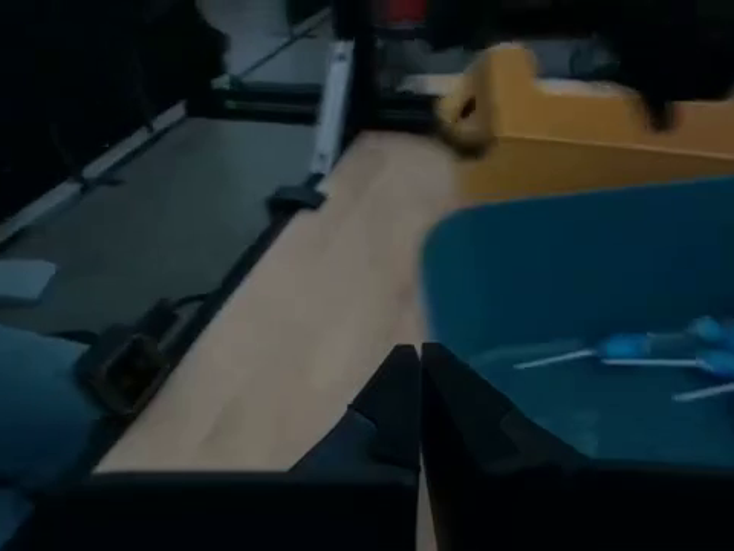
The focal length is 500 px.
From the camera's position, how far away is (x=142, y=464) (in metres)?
0.32

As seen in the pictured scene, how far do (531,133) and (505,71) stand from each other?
0.07 m

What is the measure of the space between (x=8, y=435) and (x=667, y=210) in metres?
0.45

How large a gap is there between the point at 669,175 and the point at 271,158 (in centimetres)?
44.1

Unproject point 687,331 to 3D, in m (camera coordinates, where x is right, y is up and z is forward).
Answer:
(0.217, -0.038, 0.340)

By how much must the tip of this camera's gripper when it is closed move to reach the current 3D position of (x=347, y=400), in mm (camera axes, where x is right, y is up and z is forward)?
(-22, -66, 229)

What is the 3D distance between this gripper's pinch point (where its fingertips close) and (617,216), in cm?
23.9

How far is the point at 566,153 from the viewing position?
341 mm

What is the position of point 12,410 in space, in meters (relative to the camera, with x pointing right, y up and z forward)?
(-0.243, -0.093, 0.333)

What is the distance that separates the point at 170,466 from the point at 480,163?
0.999 ft

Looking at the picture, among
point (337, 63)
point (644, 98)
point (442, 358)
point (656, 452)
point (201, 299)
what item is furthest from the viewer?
point (337, 63)

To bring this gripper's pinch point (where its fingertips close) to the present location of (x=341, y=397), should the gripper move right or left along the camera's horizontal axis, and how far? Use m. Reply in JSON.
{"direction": "left", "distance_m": 0.026}

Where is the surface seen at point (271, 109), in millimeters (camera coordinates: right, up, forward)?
(-131, 226, 677)

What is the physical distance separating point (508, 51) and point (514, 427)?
1.596ft

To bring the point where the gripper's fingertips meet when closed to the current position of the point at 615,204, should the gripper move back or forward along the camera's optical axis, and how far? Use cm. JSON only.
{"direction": "forward", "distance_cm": 18.2}

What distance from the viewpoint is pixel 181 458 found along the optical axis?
1.043 ft

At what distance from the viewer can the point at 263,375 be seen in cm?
36.1

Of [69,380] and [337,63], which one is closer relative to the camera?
[69,380]

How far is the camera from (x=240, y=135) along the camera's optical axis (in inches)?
27.47

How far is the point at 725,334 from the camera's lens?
1.081 feet

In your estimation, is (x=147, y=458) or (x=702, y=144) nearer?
(x=147, y=458)

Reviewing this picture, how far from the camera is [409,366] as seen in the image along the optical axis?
9.1cm

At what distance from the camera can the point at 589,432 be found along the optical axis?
0.30m

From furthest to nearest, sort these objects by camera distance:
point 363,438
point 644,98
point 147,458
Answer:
point 147,458 → point 644,98 → point 363,438

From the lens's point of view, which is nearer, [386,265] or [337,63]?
[386,265]

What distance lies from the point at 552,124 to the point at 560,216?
0.825 ft

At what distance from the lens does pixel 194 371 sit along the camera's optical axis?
1.218 ft
